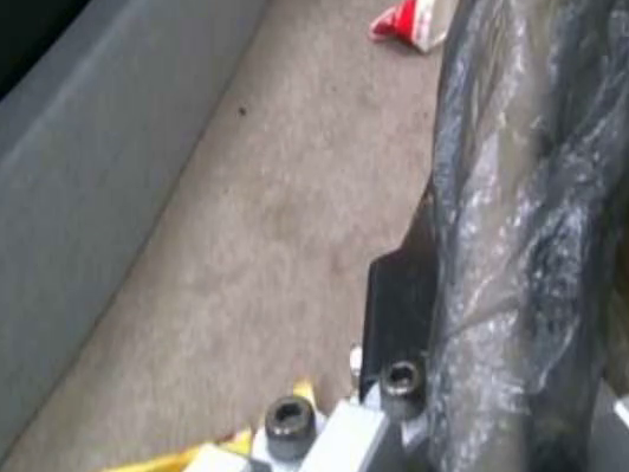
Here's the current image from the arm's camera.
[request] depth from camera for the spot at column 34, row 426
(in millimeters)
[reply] 594
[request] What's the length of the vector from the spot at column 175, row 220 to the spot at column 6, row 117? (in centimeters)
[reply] 20.5
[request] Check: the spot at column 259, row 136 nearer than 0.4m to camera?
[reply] No
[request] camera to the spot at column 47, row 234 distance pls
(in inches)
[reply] 22.7
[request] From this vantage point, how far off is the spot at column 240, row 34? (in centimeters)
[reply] 86.3
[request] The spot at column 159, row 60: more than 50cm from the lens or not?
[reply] Yes
